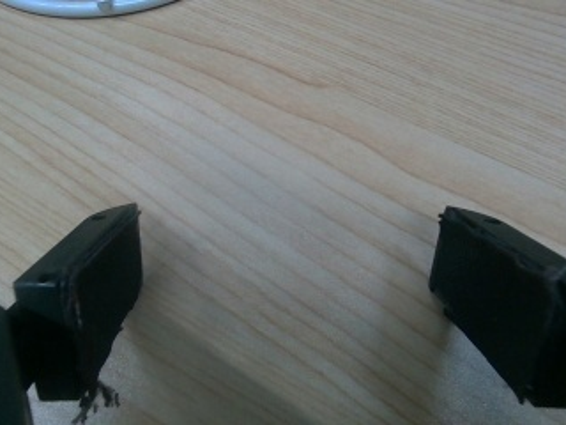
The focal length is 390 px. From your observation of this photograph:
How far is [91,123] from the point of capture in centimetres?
12.8

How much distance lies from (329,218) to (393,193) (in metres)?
0.022

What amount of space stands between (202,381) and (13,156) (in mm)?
97

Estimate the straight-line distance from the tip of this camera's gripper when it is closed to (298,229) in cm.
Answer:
0.8

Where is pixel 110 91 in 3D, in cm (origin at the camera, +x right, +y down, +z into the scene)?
(-6.2, -4.4, 13.4)

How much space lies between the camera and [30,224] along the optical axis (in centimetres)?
11.2

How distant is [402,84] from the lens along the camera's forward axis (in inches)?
5.61

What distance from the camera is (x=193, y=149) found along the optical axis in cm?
12.6

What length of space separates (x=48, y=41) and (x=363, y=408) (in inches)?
6.61

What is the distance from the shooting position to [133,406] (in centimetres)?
8.5

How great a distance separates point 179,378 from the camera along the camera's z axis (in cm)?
9.8

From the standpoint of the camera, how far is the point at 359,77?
14.3cm

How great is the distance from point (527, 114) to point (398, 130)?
45mm

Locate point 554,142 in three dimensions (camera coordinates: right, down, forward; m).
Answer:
(0.089, -0.023, 0.134)

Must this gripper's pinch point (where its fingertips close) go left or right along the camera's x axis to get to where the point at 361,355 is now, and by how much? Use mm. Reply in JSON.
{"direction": "right", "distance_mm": 22}

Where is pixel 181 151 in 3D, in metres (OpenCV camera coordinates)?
(-0.034, -0.020, 0.125)

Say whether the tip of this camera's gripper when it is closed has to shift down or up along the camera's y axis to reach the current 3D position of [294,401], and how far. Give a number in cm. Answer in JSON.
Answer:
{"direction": "down", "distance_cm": 3.9}

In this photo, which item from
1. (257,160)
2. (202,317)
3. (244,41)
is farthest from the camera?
(244,41)

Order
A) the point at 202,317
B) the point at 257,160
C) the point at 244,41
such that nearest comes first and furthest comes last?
the point at 202,317, the point at 257,160, the point at 244,41

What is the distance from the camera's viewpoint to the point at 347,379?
0.100m

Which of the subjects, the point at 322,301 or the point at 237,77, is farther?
the point at 237,77

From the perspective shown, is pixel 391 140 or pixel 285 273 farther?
pixel 391 140

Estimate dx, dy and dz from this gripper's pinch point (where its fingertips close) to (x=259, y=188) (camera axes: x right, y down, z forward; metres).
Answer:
(-0.006, -0.016, 0.009)

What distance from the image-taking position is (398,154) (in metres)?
0.130

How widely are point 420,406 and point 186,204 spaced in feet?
0.276

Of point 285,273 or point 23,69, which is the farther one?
point 23,69
